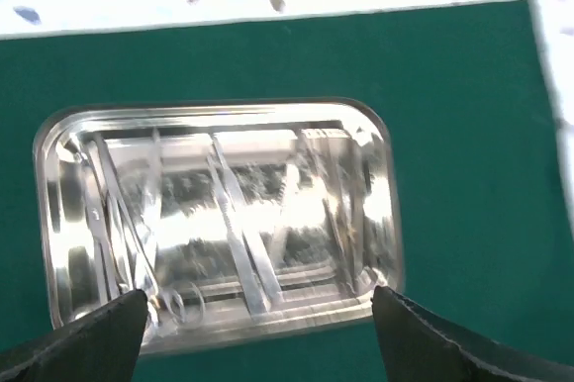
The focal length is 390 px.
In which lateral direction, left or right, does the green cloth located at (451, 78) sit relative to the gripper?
right
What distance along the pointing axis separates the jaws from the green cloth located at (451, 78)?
~24.1 cm
